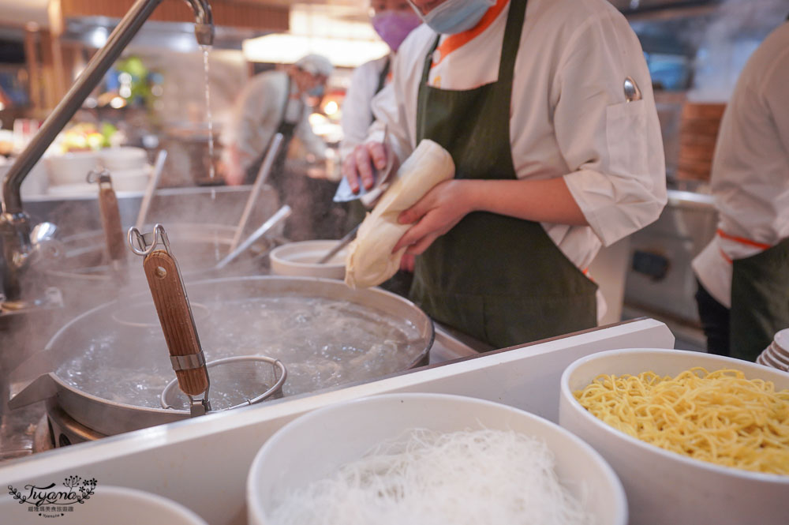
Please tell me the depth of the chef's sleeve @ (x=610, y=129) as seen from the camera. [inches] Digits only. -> 35.3
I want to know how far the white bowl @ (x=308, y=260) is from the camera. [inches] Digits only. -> 48.5
